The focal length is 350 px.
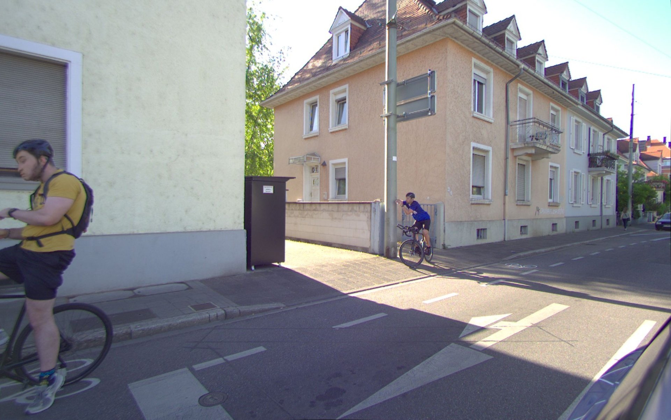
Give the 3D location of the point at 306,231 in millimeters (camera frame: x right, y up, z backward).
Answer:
(-887, -878, -12621)

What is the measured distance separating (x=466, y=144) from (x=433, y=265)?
603cm

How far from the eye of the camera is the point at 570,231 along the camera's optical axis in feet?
64.6

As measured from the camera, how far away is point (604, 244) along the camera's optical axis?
47.8 feet

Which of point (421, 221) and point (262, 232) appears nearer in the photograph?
point (262, 232)

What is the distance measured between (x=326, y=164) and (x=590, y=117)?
1886cm

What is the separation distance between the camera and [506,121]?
1498 centimetres

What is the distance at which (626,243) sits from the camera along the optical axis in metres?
15.0

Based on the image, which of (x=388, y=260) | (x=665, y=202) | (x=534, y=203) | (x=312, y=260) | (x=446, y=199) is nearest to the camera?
(x=312, y=260)

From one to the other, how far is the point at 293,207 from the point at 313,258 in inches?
184

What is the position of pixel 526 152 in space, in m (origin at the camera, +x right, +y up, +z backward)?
(9.25, 2.42, -16.41)

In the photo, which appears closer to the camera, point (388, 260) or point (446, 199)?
point (388, 260)

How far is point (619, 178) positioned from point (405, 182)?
1012 inches

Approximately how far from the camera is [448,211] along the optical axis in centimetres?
1220

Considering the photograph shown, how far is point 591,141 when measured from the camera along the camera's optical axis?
2324cm

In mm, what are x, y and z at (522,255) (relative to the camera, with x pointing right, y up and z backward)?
(6224, -1544, -11240)

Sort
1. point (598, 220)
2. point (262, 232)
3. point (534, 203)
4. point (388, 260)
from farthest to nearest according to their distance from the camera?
point (598, 220)
point (534, 203)
point (388, 260)
point (262, 232)

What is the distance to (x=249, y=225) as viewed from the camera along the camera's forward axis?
7455 millimetres

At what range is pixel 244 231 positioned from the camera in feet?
23.6

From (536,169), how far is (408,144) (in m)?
8.27

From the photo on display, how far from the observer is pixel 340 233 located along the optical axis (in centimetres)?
1120

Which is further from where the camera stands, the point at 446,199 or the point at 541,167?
the point at 541,167

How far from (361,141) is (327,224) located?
16.7ft
